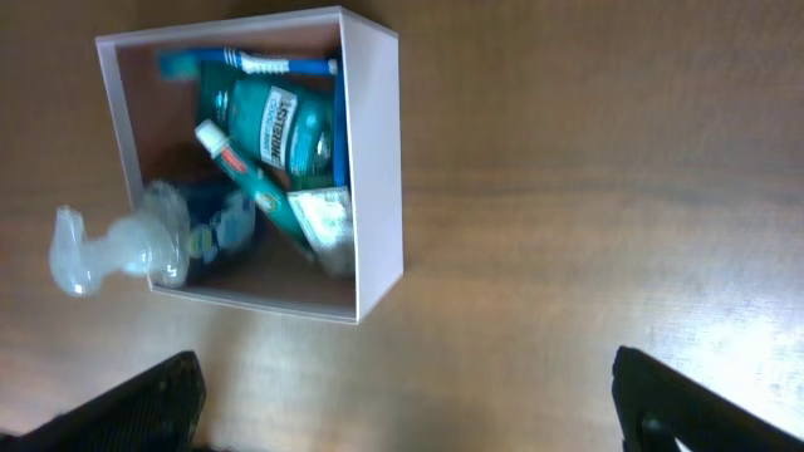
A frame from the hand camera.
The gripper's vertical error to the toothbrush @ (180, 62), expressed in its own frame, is 56 millimeters up.
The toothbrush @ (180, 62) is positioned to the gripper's left.
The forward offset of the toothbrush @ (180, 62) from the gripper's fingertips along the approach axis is 265 millimeters.
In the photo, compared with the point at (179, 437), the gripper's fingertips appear higher.
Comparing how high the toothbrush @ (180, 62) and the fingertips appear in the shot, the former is higher.
